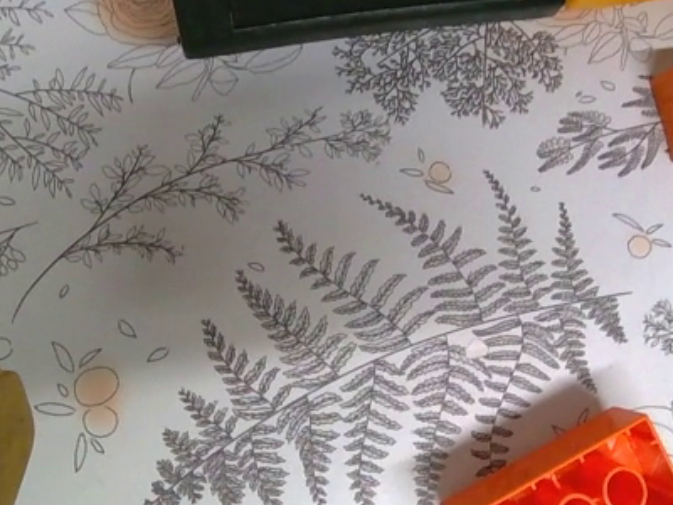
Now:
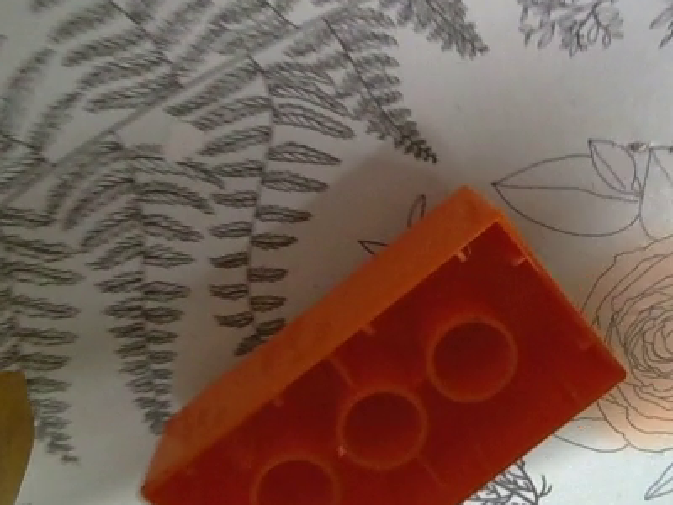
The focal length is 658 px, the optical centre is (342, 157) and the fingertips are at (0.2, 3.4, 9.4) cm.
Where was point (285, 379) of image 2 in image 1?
[527, 482]
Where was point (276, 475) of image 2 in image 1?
out of view
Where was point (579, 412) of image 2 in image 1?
out of view
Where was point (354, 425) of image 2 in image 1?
out of view
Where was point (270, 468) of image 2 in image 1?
out of view
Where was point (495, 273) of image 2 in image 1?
[640, 448]
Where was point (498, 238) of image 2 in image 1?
[645, 428]
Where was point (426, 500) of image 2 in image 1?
out of view
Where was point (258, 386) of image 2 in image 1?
[510, 483]
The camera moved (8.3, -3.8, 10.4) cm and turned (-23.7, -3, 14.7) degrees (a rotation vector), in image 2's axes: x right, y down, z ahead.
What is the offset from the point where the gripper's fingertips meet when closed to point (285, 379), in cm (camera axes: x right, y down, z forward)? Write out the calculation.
Match in image 1: (527, 482)
Lens distortion: small
Corrected for the turn = (527, 482) rotated by (23.7, 3, -14.7) degrees = (584, 136)
Shift in x = 584 − 285 = 299 px
Pixels from centre = 584 − 342 = 242 px
Depth = (focal length × move right − pixels from centre × move ahead) ÷ shift = (658 × 8.3 − 242 × 10.4) ÷ 299 = (5461.4 − 2516.8) ÷ 299 = 2944.6 ÷ 299 = 9.8 cm
Right of the camera = (x − centre x) × depth ÷ focal length = (285 − 342) × 9.8 ÷ 658 = -0.8 cm
Down from the camera = (y − centre y) × depth ÷ focal length = (379 − 157) × 9.8 ÷ 658 = 3.3 cm
Offset = (right, down, depth) − fingertips = (-0.8, 3.3, 9.8) − (0.2, 3.4, 9.4) = (-1.0, -0.1, 0.4) cm
Between the fingers? yes
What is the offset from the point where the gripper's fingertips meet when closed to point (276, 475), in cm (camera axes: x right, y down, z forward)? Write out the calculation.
Match in image 1: out of view, so can't triangulate
Estimated depth ≈ 9.5 cm
Right of the camera = (x − centre x) × depth ÷ focal length = (276 − 342) × 9.5 ÷ 658 = -1.0 cm
Down from the camera = (y − centre y) × depth ÷ focal length = (475 − 157) × 9.5 ÷ 658 = 4.6 cm
Offset = (right, down, depth) − fingertips = (-1.0, 4.6, 9.5) − (0.2, 3.4, 9.4) = (-1.2, 1.2, 0.1) cm
Between the fingers? maybe
